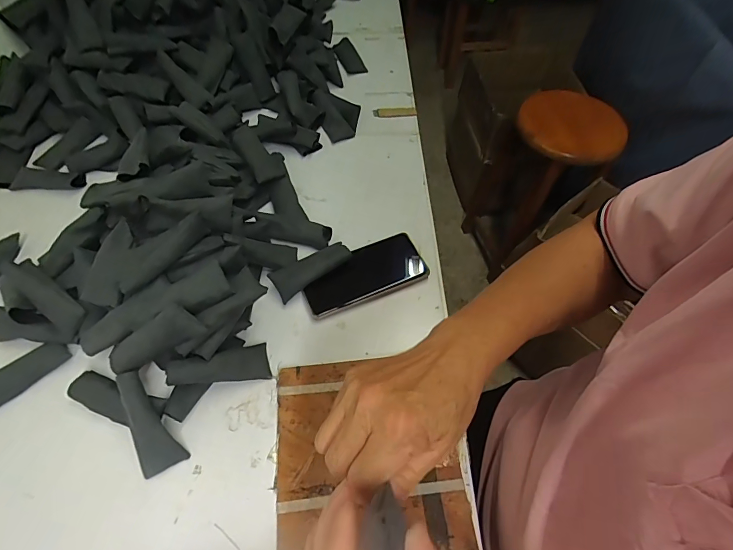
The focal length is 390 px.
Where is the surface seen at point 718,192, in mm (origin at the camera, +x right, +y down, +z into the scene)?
(198, -46, 220)

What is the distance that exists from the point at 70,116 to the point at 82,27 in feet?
0.447

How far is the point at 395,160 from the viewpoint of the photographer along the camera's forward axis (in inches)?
27.24

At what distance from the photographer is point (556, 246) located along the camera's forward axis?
1.085 ft

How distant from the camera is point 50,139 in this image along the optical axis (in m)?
0.654

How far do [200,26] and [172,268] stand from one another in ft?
1.590

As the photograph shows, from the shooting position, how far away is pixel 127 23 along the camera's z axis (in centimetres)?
63.8

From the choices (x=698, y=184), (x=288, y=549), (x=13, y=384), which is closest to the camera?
(x=698, y=184)

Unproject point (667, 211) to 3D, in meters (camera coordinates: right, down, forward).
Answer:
(0.190, -0.040, 0.248)

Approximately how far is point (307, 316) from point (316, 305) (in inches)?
0.72

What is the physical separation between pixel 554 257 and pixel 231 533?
0.381 m

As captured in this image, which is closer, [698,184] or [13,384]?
[698,184]

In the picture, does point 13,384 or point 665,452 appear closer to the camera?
point 665,452

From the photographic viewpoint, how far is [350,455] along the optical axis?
0.218 metres

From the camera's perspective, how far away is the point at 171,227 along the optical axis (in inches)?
16.28

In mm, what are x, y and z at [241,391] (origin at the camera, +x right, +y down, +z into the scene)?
(-138, 128, 434)

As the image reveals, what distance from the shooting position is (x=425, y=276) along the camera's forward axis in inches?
20.00

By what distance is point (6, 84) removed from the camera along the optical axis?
623mm

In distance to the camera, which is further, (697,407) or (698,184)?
(698,184)

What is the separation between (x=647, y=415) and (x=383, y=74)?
2.364ft

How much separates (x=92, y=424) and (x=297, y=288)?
256 mm

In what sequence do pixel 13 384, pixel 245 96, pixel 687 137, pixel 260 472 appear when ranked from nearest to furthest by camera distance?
pixel 260 472 → pixel 13 384 → pixel 245 96 → pixel 687 137

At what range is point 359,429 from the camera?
215 millimetres
